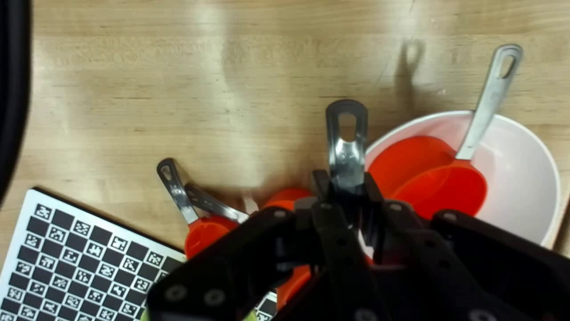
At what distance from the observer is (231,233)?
10.9 cm

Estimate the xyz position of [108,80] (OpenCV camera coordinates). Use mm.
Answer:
(-156, -71, 288)

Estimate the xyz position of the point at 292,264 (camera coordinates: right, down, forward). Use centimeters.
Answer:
(0.2, 3.9, 12.2)

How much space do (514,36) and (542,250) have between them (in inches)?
9.77

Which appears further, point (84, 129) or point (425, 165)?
point (84, 129)

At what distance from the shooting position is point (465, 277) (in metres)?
0.082

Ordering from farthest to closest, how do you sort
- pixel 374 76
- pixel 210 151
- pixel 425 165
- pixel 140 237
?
pixel 140 237 → pixel 210 151 → pixel 374 76 → pixel 425 165

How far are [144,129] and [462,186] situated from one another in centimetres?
28.8

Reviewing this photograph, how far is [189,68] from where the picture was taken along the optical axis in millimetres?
284

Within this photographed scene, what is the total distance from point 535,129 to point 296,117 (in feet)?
0.737

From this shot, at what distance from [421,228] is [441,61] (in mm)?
223

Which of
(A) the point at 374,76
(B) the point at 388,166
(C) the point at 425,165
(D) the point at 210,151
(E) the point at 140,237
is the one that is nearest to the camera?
(C) the point at 425,165

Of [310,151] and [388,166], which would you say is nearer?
[388,166]

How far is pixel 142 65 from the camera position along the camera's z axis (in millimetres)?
283

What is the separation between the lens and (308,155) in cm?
31.3

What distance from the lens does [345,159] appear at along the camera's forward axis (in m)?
0.150

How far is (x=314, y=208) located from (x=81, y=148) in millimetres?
276

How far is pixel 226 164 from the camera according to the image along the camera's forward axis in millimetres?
317

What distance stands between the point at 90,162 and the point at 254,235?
27.5 cm

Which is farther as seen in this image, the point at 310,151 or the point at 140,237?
the point at 140,237

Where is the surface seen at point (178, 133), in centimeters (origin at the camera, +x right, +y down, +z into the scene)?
(-10.0, -2.5, 30.5)

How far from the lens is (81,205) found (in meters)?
0.332

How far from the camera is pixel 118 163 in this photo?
1.035ft
